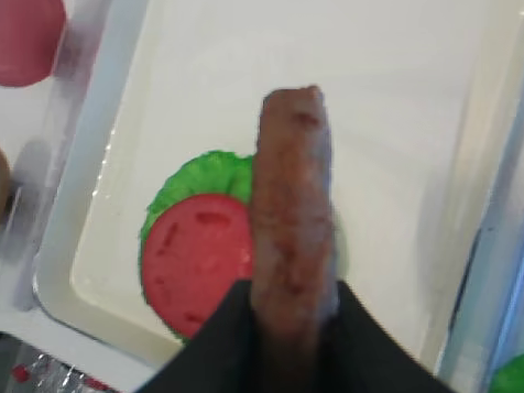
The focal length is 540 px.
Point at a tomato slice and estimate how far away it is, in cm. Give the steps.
Pixel: (197, 250)
Edge pixels: (149, 304), (243, 206)
Size in the image = sqrt((243 - 149)^2 + (304 - 206)^2) = 136 px
Real size: about 8.2 cm
Distance = focal length * real size / size in the image = 540 * 8.2 / 136 = 32.6 cm
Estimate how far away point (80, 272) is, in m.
0.370
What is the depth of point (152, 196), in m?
0.353
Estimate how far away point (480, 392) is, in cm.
27.9
